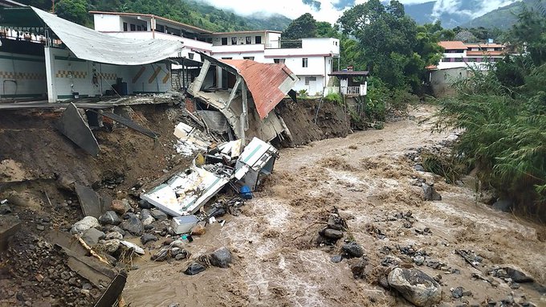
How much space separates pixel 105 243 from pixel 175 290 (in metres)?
2.14

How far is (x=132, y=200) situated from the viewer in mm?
11805

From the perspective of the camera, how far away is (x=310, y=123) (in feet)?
86.6

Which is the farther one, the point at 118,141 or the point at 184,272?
the point at 118,141

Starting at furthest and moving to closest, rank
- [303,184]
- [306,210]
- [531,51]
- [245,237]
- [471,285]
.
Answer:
[531,51] → [303,184] → [306,210] → [245,237] → [471,285]

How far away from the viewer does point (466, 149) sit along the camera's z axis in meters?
16.0

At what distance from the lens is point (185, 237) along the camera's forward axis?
10305 millimetres

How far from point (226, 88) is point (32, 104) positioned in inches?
441

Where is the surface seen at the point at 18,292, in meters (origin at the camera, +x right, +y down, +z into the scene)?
(-3.97, 2.17, 6.30)

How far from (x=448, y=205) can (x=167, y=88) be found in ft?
44.4

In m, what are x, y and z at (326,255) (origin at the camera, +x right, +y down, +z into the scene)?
(1.26, 2.42, 9.59)

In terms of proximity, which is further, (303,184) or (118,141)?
(303,184)

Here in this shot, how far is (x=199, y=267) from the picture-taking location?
8.70 m

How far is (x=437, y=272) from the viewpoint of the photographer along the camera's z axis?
8820 mm

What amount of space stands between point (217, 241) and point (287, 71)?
1399cm

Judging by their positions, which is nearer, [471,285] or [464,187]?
[471,285]

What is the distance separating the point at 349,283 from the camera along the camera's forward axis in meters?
8.37

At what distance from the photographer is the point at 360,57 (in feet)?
138

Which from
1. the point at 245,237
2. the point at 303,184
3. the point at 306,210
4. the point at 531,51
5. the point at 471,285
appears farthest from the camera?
the point at 531,51

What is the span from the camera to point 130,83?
19531mm

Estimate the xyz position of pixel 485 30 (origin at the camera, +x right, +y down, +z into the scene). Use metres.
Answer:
(38.75, -22.49, 73.88)

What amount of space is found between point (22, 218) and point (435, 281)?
8737mm

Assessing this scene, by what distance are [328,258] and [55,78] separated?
37.7 feet
